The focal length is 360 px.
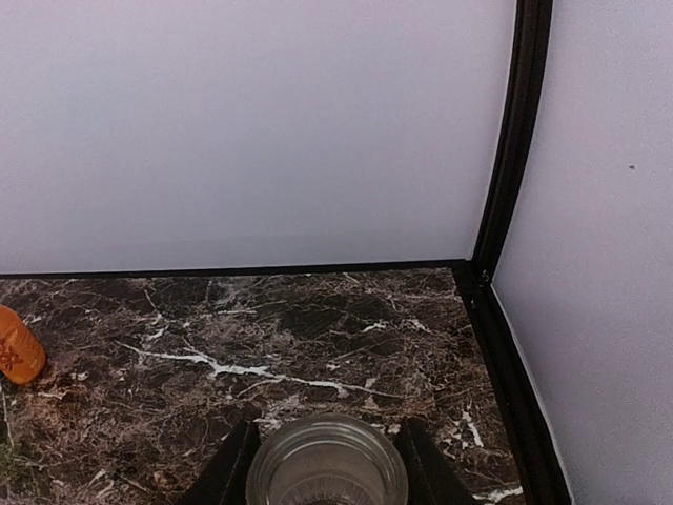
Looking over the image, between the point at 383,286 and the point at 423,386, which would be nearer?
the point at 423,386

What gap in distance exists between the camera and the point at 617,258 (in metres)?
0.234

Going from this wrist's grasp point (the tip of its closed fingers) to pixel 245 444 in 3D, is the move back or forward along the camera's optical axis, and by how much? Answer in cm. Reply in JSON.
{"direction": "back", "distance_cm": 1.7}

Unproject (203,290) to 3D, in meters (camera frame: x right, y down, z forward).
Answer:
(-0.158, 0.048, 0.442)

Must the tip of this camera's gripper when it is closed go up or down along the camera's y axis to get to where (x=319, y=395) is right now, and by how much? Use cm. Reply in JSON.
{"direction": "down", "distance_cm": 8.4}

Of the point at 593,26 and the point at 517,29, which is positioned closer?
the point at 593,26

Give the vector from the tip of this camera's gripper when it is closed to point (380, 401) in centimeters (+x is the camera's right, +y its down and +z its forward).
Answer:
(5.0, 8.8, 22.6)

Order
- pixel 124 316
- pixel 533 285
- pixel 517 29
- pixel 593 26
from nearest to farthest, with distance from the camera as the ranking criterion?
pixel 593 26, pixel 517 29, pixel 533 285, pixel 124 316

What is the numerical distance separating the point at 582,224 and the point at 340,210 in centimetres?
28.1

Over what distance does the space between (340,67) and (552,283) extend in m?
0.322

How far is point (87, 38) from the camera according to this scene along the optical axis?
0.965ft

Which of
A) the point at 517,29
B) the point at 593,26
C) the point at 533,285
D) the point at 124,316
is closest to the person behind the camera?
the point at 593,26

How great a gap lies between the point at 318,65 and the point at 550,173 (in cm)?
27.4

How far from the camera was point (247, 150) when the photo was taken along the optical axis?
1.297ft

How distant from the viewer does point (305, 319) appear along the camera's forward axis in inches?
15.87

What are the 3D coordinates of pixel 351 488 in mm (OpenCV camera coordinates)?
(7, 61, 80)

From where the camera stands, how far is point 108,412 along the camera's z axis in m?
0.302

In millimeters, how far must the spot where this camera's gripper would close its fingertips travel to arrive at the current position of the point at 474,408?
270

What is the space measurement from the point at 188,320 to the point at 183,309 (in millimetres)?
20

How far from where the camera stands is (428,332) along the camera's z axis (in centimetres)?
37.9

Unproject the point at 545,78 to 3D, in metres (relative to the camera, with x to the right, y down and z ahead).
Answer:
(0.242, -0.194, 0.316)

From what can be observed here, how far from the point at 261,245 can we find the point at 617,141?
426 millimetres

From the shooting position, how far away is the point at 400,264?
48.3cm

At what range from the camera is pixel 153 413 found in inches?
12.06

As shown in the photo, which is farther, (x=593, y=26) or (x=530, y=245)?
(x=530, y=245)

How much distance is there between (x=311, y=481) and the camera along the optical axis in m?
0.082

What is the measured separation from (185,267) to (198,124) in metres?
0.215
